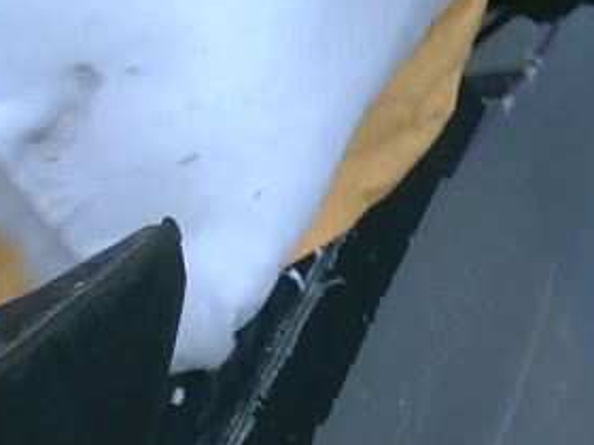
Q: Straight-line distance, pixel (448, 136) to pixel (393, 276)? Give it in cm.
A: 10.2 cm
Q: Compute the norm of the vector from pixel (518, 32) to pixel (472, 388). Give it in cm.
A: 24.8 cm
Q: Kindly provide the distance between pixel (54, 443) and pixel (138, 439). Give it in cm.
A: 3.2 cm
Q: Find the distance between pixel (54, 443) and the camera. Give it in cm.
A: 10.1 cm
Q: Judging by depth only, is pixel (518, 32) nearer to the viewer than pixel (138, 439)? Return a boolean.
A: false
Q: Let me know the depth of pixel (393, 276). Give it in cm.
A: 53.1 cm
